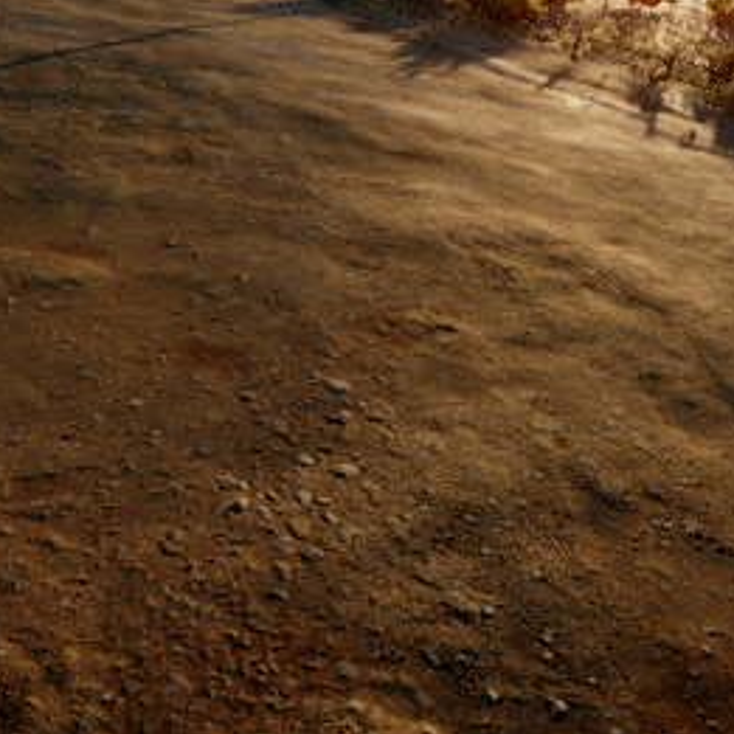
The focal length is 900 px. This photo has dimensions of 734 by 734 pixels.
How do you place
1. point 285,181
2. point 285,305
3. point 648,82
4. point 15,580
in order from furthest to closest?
point 648,82 → point 285,181 → point 285,305 → point 15,580

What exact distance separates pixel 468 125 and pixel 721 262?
192 inches

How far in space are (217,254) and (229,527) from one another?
3544mm

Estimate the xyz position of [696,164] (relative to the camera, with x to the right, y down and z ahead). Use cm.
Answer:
(539, -335, 1424)

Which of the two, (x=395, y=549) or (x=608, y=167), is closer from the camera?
(x=395, y=549)

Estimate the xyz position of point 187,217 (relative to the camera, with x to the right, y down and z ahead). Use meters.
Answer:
(-1.72, -1.47, 8.57)

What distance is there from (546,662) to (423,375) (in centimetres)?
262

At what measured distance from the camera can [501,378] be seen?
22.6 feet

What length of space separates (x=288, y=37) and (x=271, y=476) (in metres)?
13.5

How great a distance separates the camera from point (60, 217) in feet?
26.6

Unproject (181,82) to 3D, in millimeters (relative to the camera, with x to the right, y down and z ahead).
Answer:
(-2648, -4101, 12501)

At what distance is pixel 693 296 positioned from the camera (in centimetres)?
904

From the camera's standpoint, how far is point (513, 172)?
11820 millimetres

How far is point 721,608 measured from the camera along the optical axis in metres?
5.09

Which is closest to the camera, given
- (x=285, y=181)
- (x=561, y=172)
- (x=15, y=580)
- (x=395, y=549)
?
(x=15, y=580)

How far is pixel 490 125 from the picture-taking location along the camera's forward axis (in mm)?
13901

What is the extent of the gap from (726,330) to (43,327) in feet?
19.8

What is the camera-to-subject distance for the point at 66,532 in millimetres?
4700

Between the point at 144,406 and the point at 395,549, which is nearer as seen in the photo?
the point at 395,549

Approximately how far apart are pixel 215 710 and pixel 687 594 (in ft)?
8.76

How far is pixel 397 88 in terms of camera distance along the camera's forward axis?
14.9 metres

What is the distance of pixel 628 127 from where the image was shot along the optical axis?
16.0 meters
